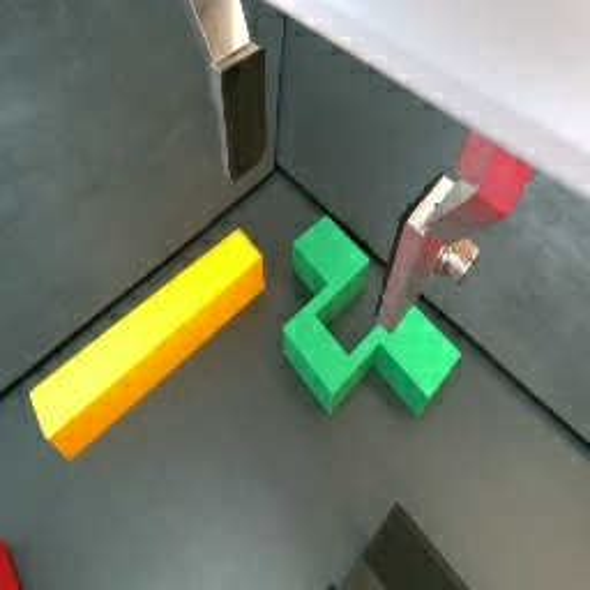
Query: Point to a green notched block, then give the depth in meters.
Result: <323, 346>, 0.30m
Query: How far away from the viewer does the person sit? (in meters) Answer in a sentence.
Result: This image doesn't seem to have a person in it.
